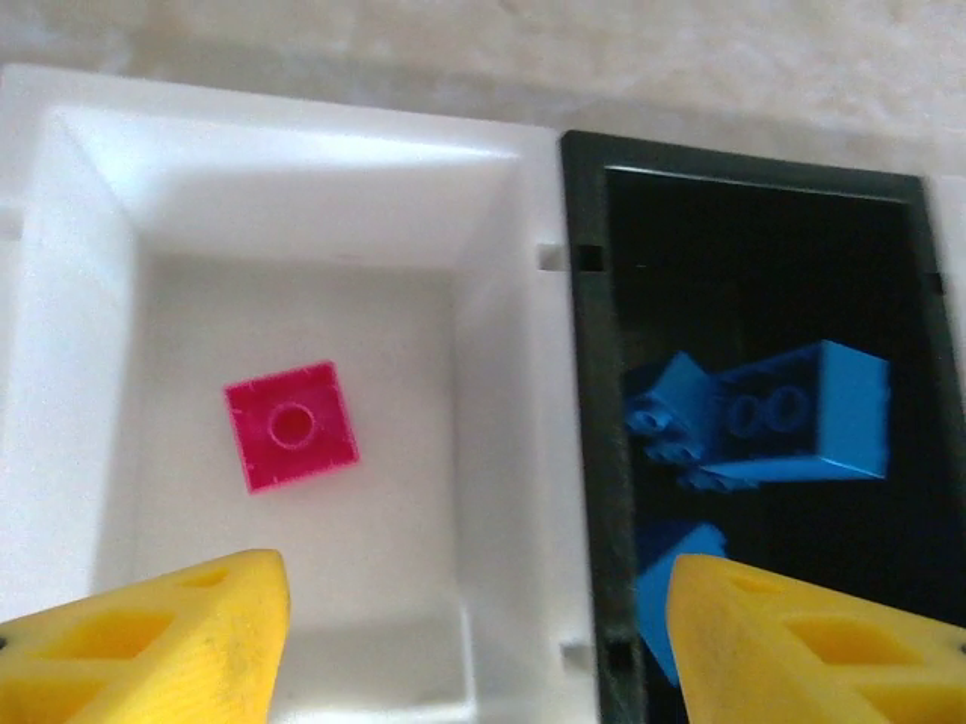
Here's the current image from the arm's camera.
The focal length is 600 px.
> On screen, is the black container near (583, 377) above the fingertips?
Yes.
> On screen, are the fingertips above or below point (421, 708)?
In the photo, the fingertips are above point (421, 708).
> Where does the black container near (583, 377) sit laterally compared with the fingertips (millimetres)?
Just about 24 mm right.
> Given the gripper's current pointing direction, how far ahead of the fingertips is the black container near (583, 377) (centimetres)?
Looks like 5.3 cm.
